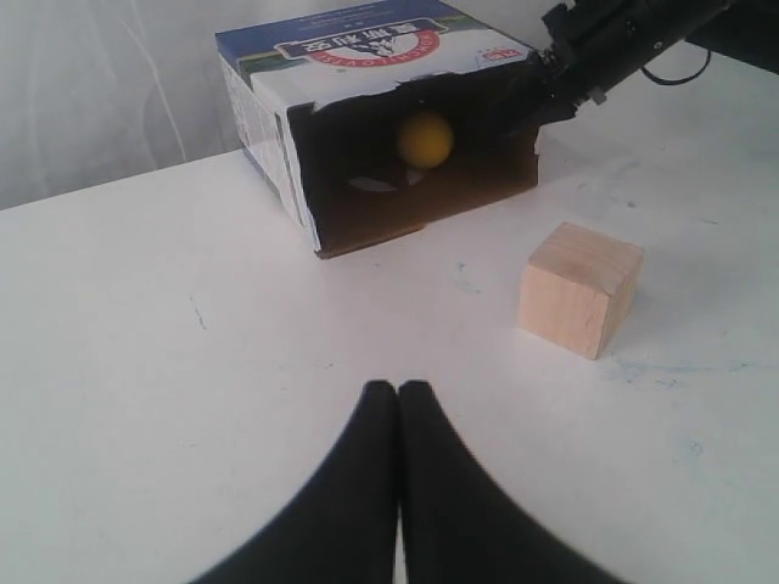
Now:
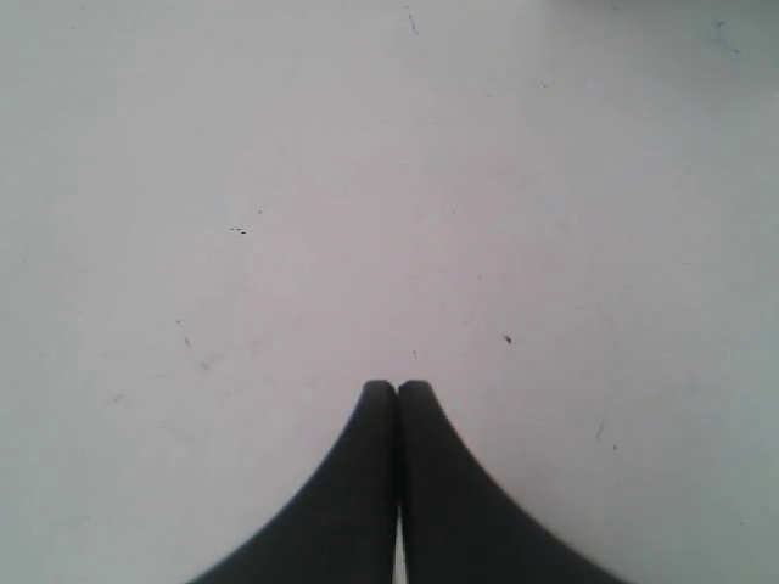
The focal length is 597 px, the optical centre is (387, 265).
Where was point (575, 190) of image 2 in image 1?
hidden
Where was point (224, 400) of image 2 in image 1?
out of view
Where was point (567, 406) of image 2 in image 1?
out of view
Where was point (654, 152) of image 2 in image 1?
hidden
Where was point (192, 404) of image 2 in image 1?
out of view
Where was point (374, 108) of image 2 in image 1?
[185, 437]
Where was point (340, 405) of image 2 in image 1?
out of view
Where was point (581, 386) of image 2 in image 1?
out of view
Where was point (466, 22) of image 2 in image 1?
[261, 310]
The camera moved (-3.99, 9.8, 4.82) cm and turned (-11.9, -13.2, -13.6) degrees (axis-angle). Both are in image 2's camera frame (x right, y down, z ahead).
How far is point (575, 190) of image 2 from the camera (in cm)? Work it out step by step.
Same point in image 1: hidden, so can't triangulate
Depth by eye ≈ 30.6 cm
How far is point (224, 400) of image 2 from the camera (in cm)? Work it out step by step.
Same point in image 1: out of view, so can't triangulate
Depth by eye ≈ 23.3 cm
